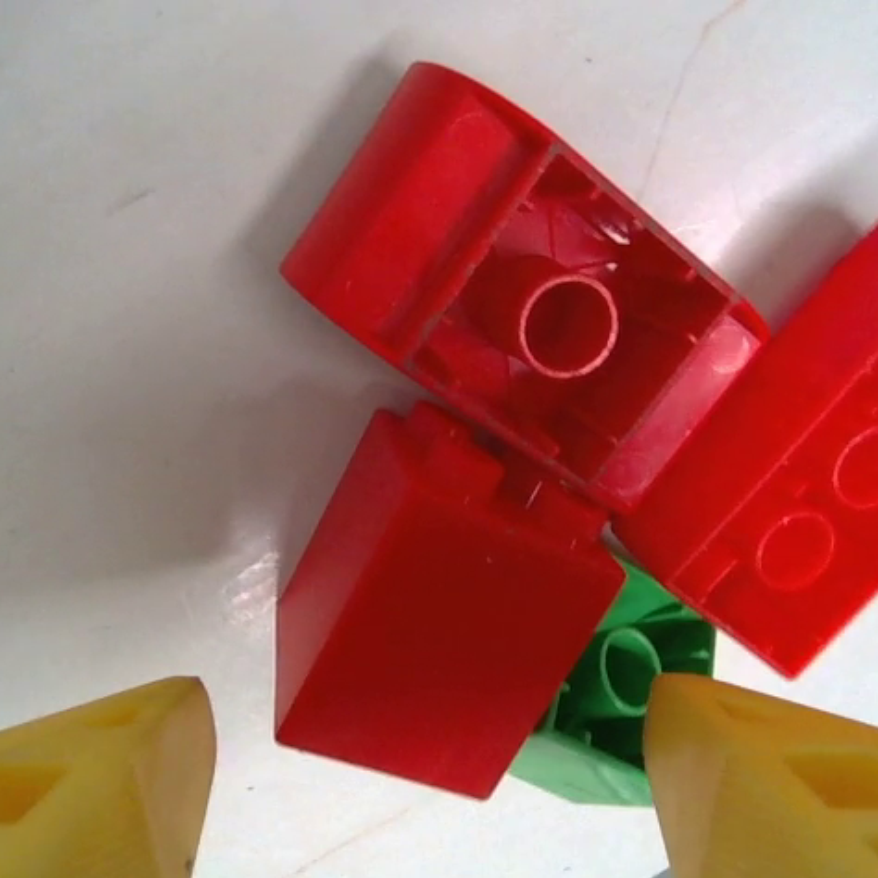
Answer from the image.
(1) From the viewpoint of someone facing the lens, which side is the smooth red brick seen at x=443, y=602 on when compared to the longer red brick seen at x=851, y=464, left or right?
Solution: right
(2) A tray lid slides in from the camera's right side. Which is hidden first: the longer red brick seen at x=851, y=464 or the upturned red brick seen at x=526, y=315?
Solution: the longer red brick
